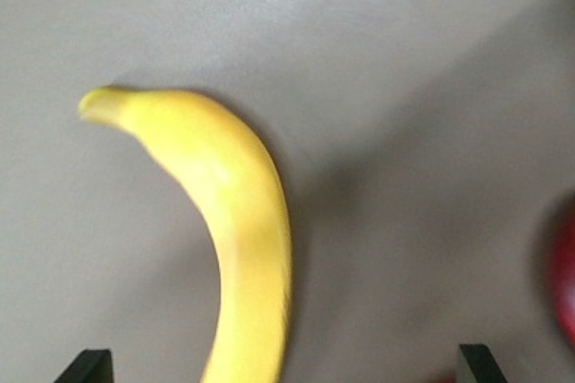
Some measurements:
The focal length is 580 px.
From the fingertips, how would one move along the gripper's axes to arrive at the banana at (222, 253)? No need to be exact. Left by 4 centimeters, up by 0 centimeters, forward by 10 centimeters
